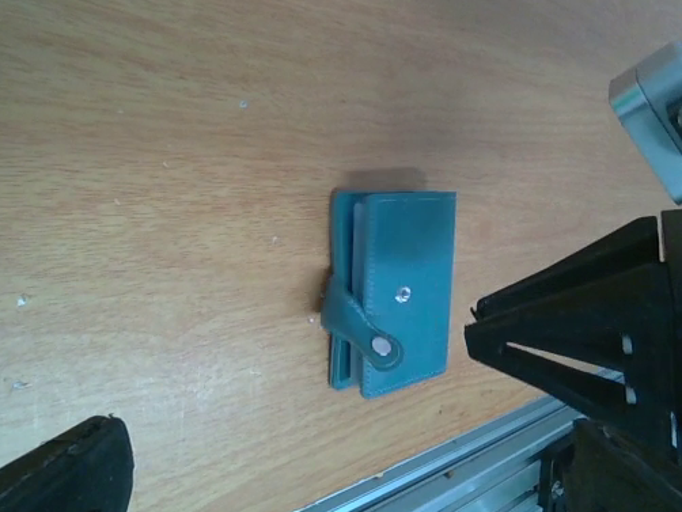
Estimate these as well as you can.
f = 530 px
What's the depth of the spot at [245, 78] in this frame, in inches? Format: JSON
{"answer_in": 9}

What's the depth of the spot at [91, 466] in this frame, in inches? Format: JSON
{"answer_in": 3}

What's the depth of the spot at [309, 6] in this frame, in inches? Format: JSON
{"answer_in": 10}

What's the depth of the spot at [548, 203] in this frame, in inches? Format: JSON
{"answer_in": 16}

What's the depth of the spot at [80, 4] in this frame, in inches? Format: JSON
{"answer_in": 7}

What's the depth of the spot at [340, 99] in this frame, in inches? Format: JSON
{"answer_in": 10}

